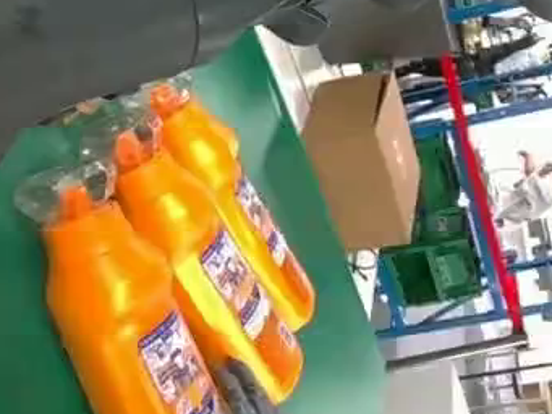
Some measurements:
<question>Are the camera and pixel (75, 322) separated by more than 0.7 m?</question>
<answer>No</answer>
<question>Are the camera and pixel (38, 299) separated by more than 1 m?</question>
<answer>No</answer>
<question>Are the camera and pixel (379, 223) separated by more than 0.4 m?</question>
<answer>Yes</answer>
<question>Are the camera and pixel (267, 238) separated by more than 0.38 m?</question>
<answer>Yes</answer>
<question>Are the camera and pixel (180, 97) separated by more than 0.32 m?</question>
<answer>Yes</answer>
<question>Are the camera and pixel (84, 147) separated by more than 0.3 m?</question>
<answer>Yes</answer>
